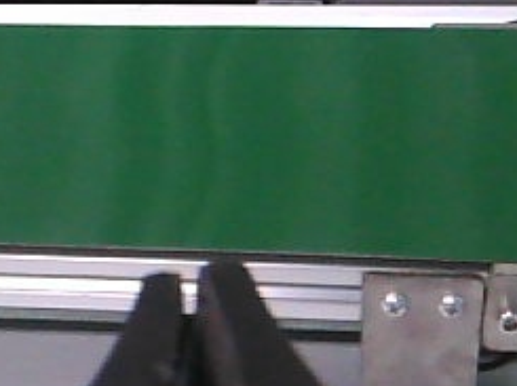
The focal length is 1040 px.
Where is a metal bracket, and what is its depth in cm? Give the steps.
Location: (425, 361)
Opposite edges: (362, 361), (478, 369)
Size in pixels = √((478 − 362)² + (369 − 361)²) = 116 px
Actual size ≈ 3.3 cm
Distance from the camera = focal length × actual size ÷ size in pixels = 1040 × 3.3 ÷ 116 = 29.6 cm
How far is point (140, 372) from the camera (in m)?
0.09
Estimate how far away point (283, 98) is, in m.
0.37
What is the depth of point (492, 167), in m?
0.33
